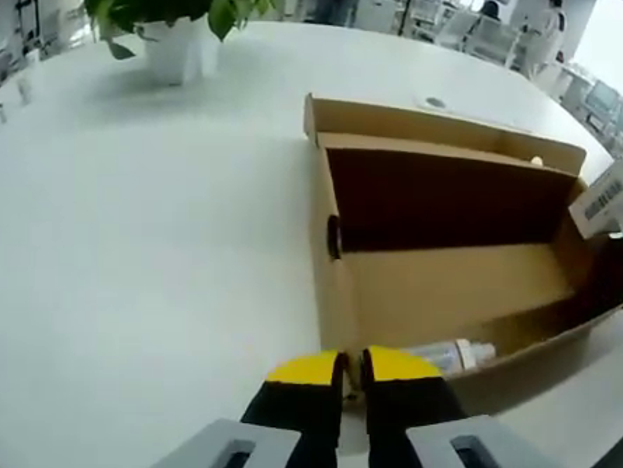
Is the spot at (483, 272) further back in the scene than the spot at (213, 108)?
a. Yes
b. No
b. No
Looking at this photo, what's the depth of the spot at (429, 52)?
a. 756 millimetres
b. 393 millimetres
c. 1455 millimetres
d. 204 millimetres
a. 756 millimetres
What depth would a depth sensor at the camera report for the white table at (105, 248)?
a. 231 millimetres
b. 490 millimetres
a. 231 millimetres
